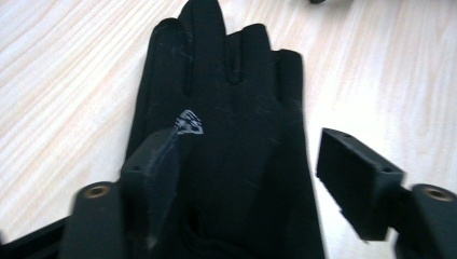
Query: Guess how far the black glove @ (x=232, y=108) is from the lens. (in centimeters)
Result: 15.5 centimeters.
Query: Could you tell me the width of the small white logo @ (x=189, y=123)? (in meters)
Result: 0.015 meters.
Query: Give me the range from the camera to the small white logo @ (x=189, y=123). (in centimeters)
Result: 14.5 centimeters.
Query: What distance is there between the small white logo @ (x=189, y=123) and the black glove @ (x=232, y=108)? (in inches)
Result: 1.2 inches.
